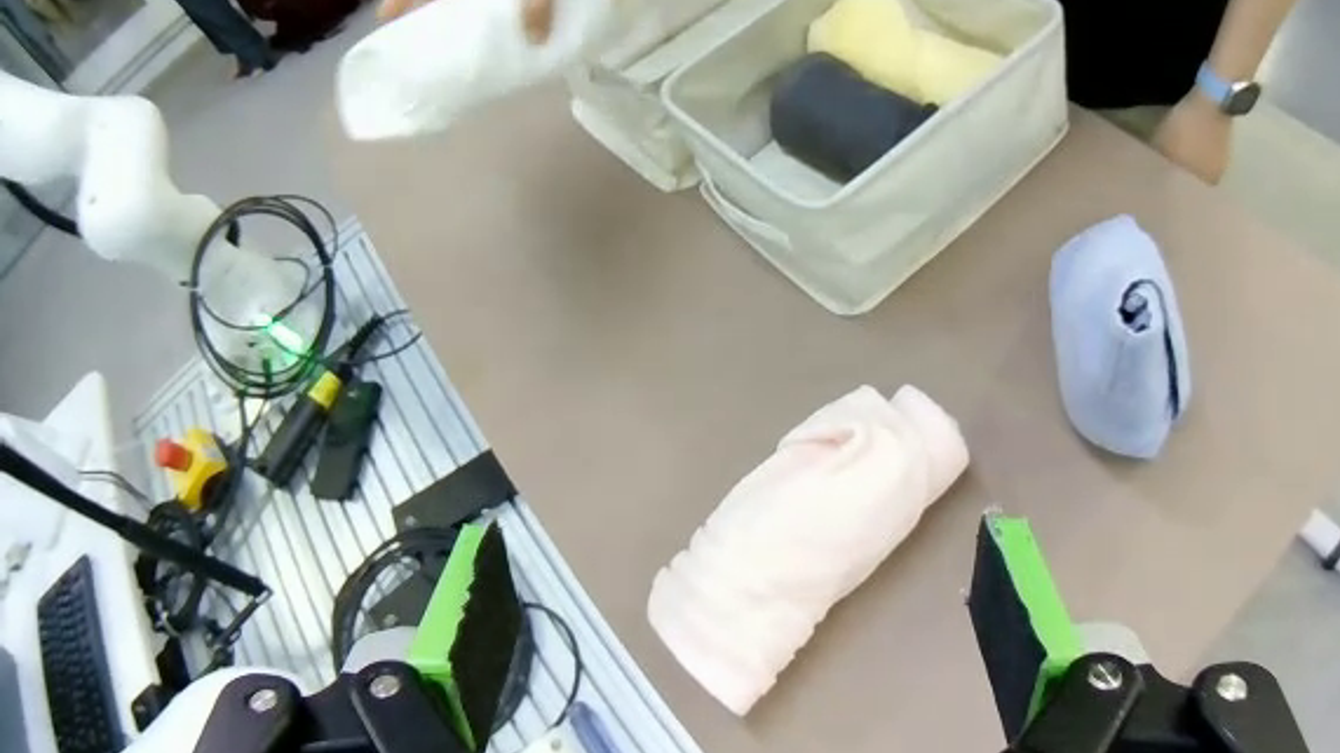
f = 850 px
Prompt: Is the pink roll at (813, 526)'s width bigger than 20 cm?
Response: nope

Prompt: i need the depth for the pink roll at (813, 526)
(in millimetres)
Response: 505 mm

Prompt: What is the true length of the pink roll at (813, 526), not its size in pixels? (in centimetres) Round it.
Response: 24 cm

